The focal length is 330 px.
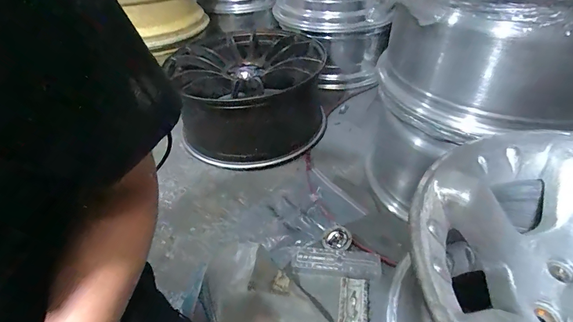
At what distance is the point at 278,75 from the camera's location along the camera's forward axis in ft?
3.17

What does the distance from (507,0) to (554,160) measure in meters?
0.23

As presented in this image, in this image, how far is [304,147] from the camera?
1037 millimetres

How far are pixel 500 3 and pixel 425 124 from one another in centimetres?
22.8

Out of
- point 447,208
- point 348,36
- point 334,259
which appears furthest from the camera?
point 348,36

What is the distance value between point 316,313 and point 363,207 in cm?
30.6

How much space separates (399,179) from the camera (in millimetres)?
800

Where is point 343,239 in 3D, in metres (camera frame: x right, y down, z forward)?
(0.127, 0.174, 0.728)

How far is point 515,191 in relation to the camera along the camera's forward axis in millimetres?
434

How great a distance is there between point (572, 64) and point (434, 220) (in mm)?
361

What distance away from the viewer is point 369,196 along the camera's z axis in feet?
2.74

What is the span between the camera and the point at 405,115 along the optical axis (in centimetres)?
67.1

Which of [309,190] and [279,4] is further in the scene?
[279,4]

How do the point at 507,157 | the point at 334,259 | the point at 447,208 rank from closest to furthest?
the point at 447,208 → the point at 507,157 → the point at 334,259

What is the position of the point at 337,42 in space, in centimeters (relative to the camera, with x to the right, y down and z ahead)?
(17.7, -41.2, 114.0)

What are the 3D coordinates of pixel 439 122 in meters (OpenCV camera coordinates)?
(0.283, -0.071, 0.606)

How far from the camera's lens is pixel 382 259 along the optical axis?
696 millimetres

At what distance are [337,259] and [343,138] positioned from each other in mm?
480

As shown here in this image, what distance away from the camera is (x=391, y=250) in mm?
716

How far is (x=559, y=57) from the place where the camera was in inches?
18.62

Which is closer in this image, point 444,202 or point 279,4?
point 444,202

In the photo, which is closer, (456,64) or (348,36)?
(456,64)

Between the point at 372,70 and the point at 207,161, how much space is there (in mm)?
711
